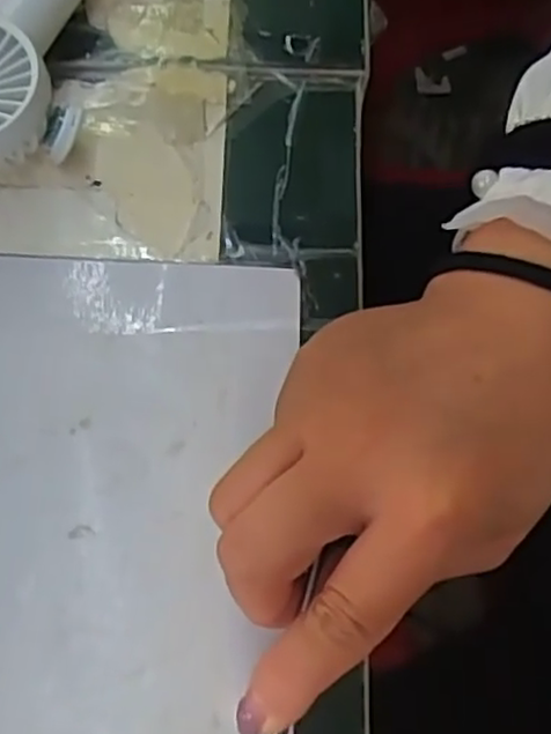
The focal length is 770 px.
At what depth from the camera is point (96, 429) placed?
253mm

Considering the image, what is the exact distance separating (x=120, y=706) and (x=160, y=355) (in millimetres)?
111

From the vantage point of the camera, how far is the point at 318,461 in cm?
20.4

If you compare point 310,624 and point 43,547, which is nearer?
point 310,624

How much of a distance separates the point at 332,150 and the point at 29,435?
0.151 metres

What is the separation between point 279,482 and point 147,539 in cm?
6.2

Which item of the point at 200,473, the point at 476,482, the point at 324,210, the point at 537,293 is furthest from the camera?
the point at 324,210

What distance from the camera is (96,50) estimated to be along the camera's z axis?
28.7cm

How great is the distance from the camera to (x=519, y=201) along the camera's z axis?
23.8 centimetres

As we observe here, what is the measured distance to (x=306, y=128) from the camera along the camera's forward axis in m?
0.290

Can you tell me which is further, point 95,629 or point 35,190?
point 35,190

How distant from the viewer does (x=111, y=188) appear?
0.898 ft

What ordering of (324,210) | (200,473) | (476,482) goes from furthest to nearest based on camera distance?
(324,210) → (200,473) → (476,482)

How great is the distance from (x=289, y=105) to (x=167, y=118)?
0.047m

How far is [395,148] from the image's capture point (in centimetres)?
110.1

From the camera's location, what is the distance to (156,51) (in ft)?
0.945

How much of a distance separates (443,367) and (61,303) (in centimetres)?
13.2

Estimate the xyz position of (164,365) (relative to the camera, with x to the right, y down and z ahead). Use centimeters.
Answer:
(-3.8, -0.1, 26.1)

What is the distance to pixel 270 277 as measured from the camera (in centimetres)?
27.2

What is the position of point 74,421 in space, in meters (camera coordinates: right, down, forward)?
(-0.067, 0.018, 0.253)

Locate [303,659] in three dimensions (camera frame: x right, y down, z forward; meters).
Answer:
(0.007, 0.077, 0.206)

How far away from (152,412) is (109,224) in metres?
0.070

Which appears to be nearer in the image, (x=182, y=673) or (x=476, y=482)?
(x=476, y=482)
